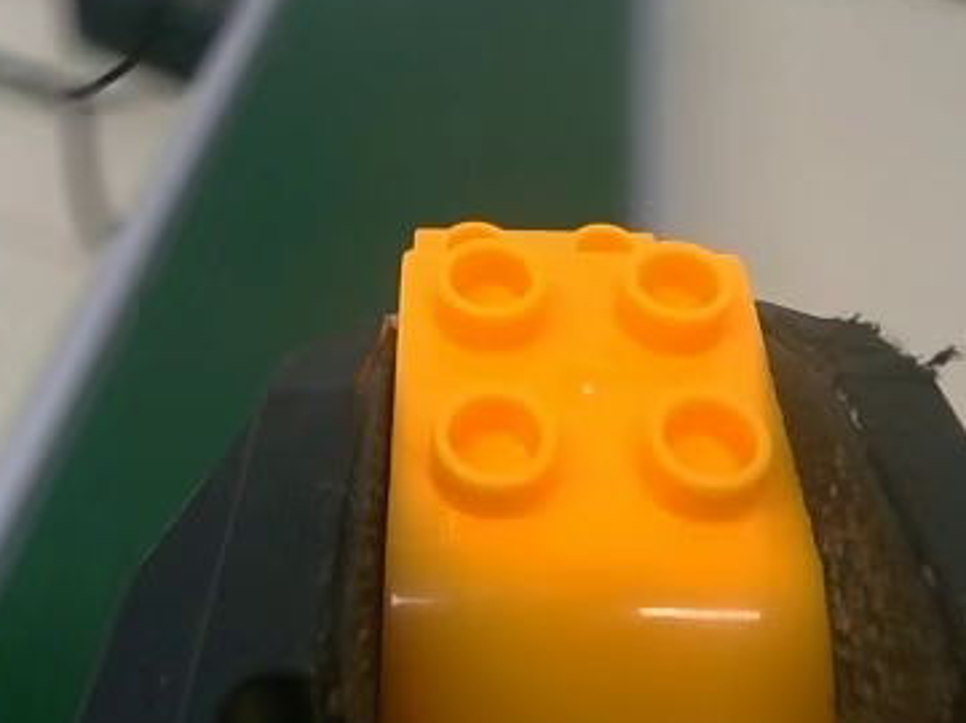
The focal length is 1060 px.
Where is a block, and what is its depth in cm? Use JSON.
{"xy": [603, 542], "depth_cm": 7.3}
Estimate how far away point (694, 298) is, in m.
0.093
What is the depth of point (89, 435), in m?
0.165
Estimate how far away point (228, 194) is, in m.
0.212
